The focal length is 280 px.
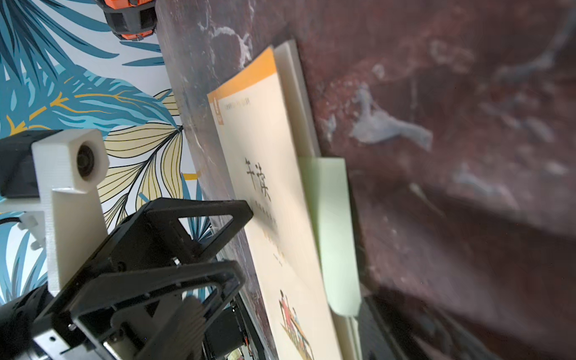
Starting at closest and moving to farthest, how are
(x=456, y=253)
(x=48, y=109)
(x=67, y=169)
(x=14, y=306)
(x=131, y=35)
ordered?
(x=456, y=253) < (x=67, y=169) < (x=14, y=306) < (x=131, y=35) < (x=48, y=109)

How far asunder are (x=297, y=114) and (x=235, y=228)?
0.466 ft

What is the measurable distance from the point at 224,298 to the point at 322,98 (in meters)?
0.125

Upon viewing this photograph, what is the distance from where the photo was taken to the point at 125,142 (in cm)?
66.3

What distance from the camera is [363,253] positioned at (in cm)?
9.8

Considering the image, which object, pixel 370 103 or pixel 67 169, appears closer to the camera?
pixel 370 103

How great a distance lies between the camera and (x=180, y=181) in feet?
2.429

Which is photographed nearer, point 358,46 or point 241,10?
point 358,46

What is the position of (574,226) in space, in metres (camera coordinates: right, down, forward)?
(0.041, 0.006, 0.043)

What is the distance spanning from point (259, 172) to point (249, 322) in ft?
1.258

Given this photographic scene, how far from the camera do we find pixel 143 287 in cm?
15.0

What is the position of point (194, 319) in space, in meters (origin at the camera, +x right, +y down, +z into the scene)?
(-0.029, 0.040, 0.092)

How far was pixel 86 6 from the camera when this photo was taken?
571mm

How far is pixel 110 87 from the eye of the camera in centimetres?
62.4

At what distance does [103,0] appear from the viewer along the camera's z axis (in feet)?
1.022

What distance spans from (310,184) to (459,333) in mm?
59

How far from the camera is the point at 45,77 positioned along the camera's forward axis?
56.9cm

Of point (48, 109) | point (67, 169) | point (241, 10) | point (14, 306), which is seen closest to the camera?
point (241, 10)

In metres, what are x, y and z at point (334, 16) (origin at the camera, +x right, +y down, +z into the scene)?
(0.012, -0.040, 0.070)

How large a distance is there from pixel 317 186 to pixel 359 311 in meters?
0.042

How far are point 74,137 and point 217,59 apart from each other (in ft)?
0.320

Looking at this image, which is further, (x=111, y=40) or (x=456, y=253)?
(x=111, y=40)

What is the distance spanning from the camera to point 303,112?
9.8 cm
